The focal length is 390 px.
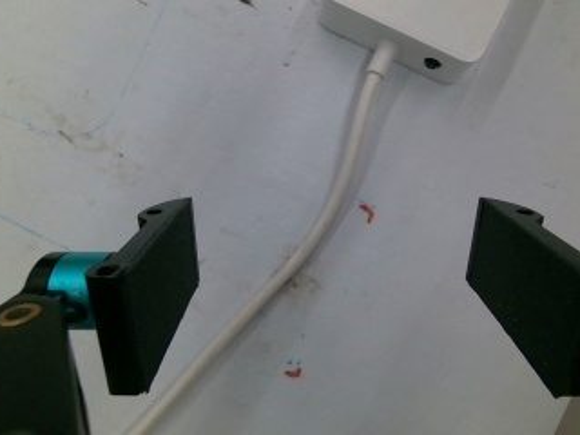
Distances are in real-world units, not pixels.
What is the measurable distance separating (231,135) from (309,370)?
0.14 m

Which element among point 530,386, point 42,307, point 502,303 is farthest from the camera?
point 530,386

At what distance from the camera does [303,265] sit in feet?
0.71

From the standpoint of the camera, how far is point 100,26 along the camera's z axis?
0.22 metres

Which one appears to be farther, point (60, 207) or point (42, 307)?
point (60, 207)

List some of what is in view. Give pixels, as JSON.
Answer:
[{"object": "cable", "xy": [339, 191]}]

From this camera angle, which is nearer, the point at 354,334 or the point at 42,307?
the point at 42,307

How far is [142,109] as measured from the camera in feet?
0.72

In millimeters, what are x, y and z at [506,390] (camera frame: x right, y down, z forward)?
(118, 95, 211)

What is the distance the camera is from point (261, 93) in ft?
0.72

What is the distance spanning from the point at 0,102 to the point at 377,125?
212mm

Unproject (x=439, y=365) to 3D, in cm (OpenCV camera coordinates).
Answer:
(8.2, 8.1, 21.2)

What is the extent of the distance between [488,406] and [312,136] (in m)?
0.18

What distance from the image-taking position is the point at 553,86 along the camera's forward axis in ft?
0.70

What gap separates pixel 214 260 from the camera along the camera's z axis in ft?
0.71

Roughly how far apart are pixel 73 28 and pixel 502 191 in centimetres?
25.6

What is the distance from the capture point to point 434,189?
214 millimetres

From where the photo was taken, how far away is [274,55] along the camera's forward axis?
0.22 m
